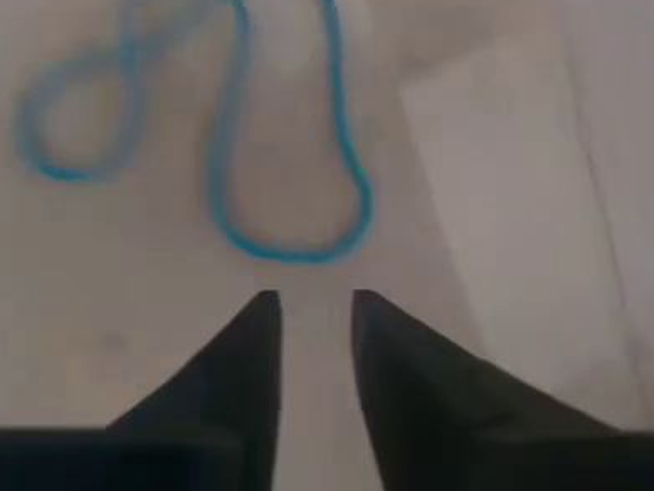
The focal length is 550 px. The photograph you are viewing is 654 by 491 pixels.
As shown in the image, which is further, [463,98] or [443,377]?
[463,98]

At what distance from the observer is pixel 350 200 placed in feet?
0.50

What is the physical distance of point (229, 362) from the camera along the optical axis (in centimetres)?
7.2

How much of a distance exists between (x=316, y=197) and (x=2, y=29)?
8.7cm

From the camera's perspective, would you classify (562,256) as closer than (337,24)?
No

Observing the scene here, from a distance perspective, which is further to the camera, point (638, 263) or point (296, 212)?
point (638, 263)

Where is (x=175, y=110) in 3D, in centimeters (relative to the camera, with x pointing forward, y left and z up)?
(13.1, 3.8, 3.4)

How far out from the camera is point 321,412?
173 millimetres

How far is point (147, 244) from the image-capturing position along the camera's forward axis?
140 mm

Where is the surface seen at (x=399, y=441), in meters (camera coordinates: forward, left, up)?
(0.083, -0.010, -0.028)

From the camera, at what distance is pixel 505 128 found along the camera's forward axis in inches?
6.21

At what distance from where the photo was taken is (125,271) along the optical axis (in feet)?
0.46

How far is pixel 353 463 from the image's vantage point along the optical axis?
0.602ft

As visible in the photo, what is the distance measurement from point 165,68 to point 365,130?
54 millimetres

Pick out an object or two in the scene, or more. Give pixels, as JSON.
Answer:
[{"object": "blue rubber band", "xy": [227, 115]}]

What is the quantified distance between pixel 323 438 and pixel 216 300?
0.197 feet

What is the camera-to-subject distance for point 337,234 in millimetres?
155

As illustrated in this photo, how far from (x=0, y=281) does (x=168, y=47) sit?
74 millimetres
